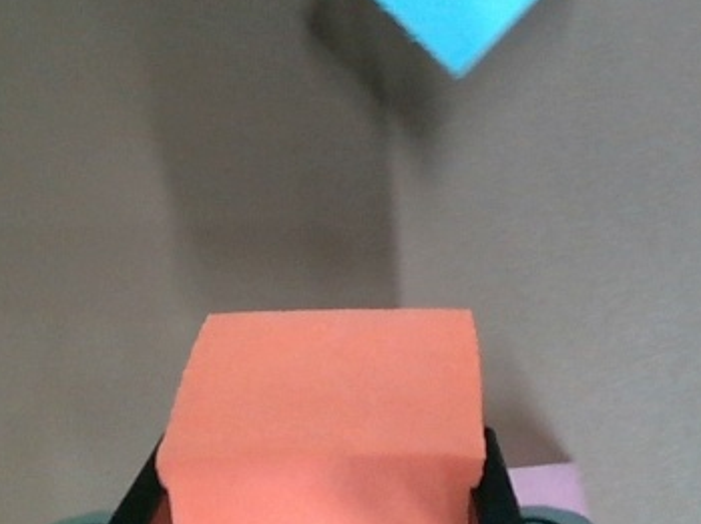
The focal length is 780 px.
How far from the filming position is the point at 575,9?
23.9 cm

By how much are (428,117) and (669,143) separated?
0.256 feet

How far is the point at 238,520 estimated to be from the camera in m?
0.136

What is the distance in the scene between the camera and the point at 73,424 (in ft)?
0.966

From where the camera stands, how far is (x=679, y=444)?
0.262 meters

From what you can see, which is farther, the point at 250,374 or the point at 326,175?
the point at 326,175

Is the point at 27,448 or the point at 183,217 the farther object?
the point at 27,448

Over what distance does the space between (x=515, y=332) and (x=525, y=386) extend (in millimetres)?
19

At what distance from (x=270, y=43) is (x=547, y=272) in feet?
0.394

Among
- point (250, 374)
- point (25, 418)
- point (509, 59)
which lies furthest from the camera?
point (25, 418)

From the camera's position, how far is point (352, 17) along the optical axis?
0.823 ft

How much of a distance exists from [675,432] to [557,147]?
103 mm

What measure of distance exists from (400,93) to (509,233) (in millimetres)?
59

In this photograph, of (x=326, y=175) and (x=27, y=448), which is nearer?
(x=326, y=175)

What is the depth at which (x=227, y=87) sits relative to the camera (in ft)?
0.859

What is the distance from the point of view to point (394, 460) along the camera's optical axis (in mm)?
132

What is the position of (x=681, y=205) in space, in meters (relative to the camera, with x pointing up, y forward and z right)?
(0.018, 0.246, 0.107)

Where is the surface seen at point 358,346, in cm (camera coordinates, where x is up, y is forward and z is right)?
(-1.8, 16.8, 0.2)

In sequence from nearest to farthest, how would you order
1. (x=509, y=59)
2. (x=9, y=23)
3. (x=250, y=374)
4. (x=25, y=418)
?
1. (x=250, y=374)
2. (x=509, y=59)
3. (x=9, y=23)
4. (x=25, y=418)

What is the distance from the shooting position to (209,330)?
17.8cm

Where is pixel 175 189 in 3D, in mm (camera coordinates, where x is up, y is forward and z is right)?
(26, 272, -60)

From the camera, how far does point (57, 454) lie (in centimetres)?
29.8

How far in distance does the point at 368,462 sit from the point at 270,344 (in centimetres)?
4.5
